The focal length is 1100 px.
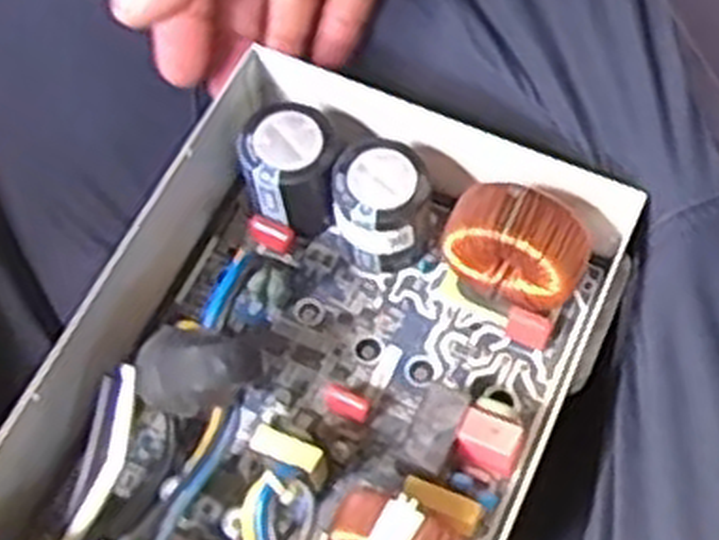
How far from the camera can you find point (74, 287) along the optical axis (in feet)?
1.541

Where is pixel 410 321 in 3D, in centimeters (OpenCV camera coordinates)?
(2.0, 2.0, 41.7)

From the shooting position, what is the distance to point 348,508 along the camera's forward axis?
1.138ft

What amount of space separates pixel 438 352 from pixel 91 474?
128 millimetres

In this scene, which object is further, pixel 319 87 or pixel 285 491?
pixel 319 87

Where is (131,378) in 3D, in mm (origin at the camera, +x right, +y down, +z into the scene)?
(-74, 36, 373)

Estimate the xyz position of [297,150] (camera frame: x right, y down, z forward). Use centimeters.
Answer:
(-2.1, -4.2, 40.5)

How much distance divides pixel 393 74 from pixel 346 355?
0.116m

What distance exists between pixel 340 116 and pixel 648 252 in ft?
0.425

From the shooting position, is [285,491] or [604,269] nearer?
[285,491]

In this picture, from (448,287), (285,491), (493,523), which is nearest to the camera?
(285,491)

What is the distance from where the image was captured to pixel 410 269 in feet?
1.396

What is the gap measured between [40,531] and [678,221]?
0.244 metres

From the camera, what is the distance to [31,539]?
38.8cm

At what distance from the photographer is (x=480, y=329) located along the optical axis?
415 millimetres

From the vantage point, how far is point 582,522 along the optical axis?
1.192ft

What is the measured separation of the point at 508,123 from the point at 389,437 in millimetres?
126

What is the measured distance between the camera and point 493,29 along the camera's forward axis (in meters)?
0.419

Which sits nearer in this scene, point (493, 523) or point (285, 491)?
point (285, 491)

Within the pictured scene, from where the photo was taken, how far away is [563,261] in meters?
0.376

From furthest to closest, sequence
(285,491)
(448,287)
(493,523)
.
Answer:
(448,287) > (493,523) > (285,491)

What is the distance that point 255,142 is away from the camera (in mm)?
406

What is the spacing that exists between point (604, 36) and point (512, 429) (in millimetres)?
149
